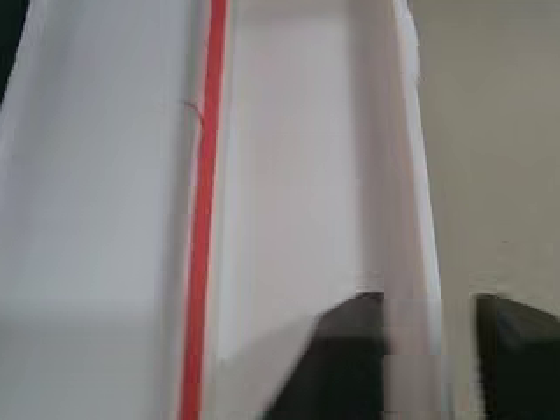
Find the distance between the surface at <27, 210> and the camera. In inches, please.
5.4
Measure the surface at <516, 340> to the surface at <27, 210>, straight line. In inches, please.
3.6
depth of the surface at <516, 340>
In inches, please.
3.5
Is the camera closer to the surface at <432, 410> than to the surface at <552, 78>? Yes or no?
Yes
